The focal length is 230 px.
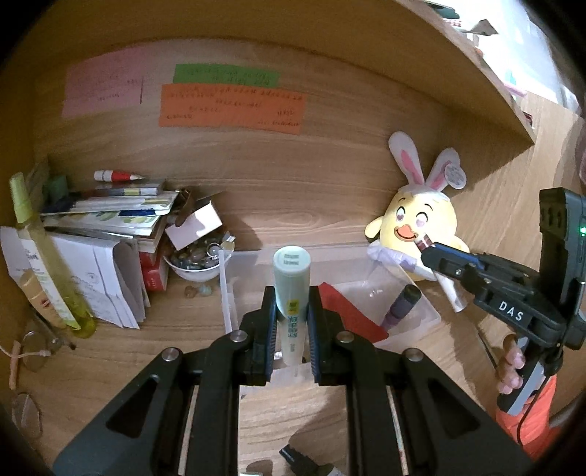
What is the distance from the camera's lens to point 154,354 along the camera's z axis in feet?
0.675

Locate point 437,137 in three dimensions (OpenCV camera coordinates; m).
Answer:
(0.316, -0.216, 0.381)

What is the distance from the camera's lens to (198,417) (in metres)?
0.040

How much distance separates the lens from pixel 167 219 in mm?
260

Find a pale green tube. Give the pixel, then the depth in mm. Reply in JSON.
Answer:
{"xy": [292, 290], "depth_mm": 95}

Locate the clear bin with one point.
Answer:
(234, 293)

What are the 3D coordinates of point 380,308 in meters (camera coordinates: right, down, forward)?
(0.145, 0.119, 0.336)

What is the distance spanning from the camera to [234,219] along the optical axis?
1.200 feet

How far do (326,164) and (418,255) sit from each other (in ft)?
0.716

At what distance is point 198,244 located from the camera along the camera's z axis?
0.969 ft

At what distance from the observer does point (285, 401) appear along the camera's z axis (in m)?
0.198

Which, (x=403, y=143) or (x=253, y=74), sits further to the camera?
(x=403, y=143)

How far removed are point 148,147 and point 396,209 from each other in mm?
426

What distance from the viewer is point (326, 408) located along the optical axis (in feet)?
0.639

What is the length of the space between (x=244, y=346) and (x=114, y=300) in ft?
0.720

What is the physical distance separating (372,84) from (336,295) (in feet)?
1.125

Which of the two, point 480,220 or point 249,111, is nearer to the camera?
point 249,111

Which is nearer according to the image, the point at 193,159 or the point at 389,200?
the point at 193,159

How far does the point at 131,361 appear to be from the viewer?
185 mm
